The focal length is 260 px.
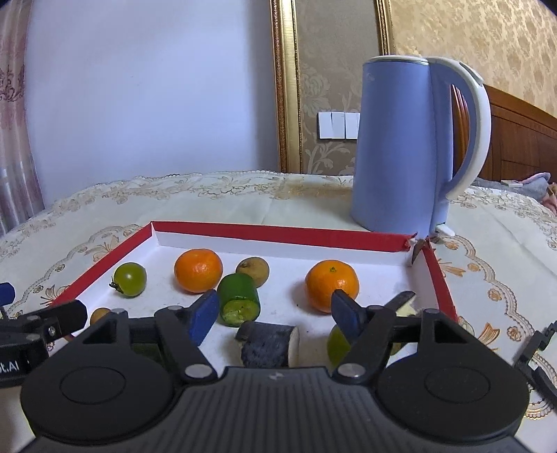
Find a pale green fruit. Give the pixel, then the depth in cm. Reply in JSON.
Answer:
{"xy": [337, 343], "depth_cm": 13.5}

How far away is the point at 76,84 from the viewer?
740mm

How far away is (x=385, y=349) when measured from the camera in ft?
0.21

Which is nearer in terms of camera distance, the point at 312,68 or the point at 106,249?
the point at 106,249

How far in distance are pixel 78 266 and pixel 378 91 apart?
1.486 ft

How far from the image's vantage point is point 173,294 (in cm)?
23.4

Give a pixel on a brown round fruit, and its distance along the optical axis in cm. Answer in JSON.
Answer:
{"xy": [253, 270], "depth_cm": 22.7}

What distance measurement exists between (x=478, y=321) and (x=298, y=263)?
192mm

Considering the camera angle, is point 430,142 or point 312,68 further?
point 312,68

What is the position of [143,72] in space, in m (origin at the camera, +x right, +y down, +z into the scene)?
(-0.507, -0.611, 0.764)

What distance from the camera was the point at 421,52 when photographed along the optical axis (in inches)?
27.29

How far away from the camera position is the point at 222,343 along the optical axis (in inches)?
7.19

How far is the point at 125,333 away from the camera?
0.231ft

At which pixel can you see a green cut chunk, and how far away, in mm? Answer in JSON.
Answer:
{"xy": [239, 300], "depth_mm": 187}

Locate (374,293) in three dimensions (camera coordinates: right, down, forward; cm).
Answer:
(8.9, 5.5, 21.8)

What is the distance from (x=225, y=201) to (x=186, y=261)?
24.8 centimetres

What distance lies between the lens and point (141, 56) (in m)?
0.73

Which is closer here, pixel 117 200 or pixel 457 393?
pixel 457 393

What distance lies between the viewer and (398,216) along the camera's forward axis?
303mm

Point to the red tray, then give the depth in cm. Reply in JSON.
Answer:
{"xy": [285, 233], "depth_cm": 27.4}

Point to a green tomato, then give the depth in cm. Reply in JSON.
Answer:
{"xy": [130, 279], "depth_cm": 21.9}

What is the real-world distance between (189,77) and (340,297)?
0.96 meters

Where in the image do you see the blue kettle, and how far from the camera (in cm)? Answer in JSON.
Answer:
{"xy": [411, 146], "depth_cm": 26.4}
